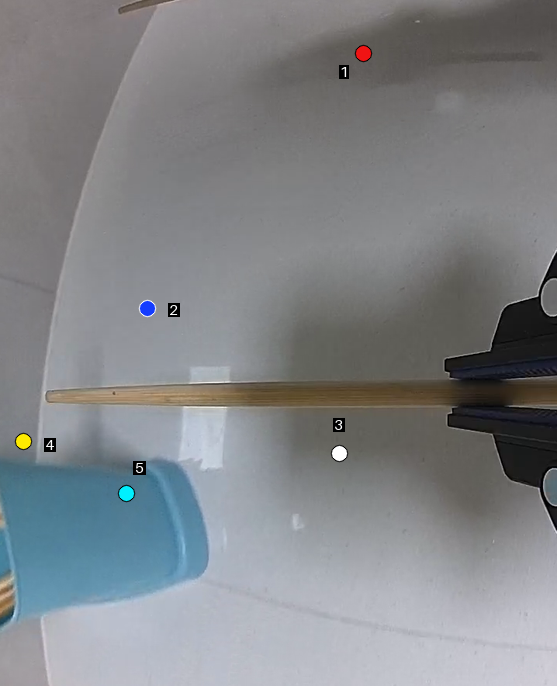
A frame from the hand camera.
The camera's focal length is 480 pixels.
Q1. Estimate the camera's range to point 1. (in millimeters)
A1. 293 mm.

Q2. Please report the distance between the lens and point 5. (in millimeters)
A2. 240 mm.

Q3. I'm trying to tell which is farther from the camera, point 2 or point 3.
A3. Point 2.

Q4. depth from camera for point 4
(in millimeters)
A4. 363 mm.

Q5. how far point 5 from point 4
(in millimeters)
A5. 185 mm.

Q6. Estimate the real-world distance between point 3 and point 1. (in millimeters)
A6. 272 mm.

